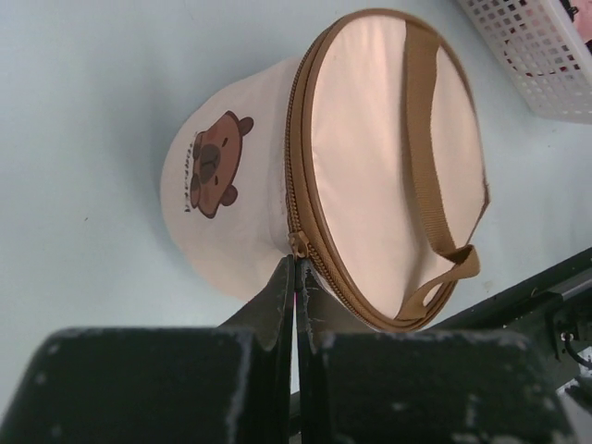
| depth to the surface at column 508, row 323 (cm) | 43.4 |
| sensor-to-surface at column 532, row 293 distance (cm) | 45.8 |
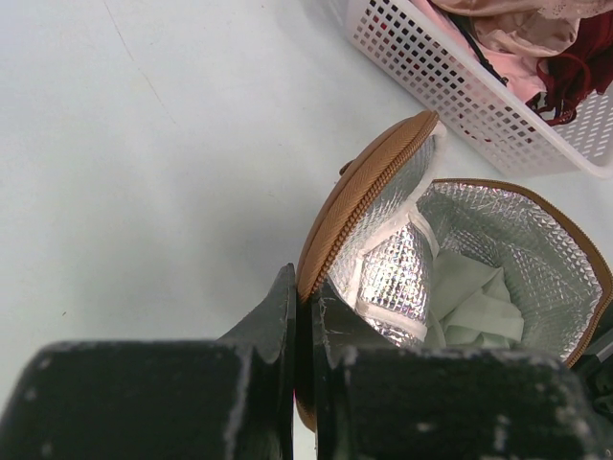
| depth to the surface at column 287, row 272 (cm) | 13.7 |
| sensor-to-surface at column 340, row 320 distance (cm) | 9.1 |
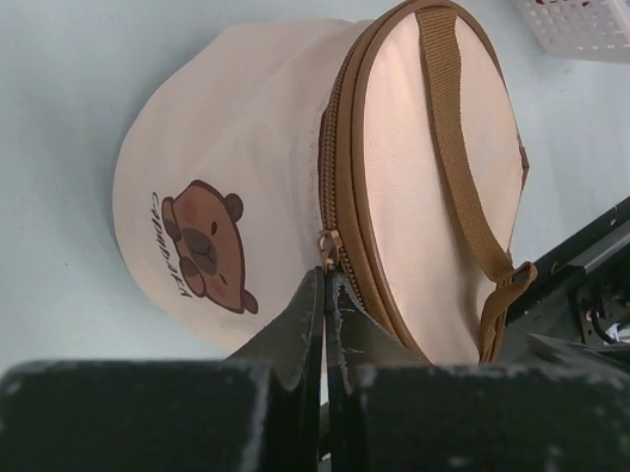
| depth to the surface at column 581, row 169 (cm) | 47.8 |
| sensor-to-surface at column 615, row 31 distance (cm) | 34.0 |
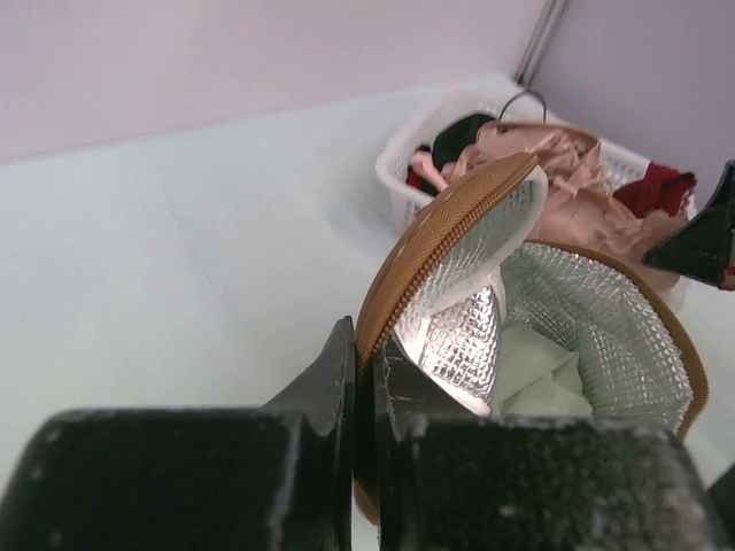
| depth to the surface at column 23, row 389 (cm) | 39.6 |
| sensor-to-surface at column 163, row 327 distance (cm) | 45.3 |
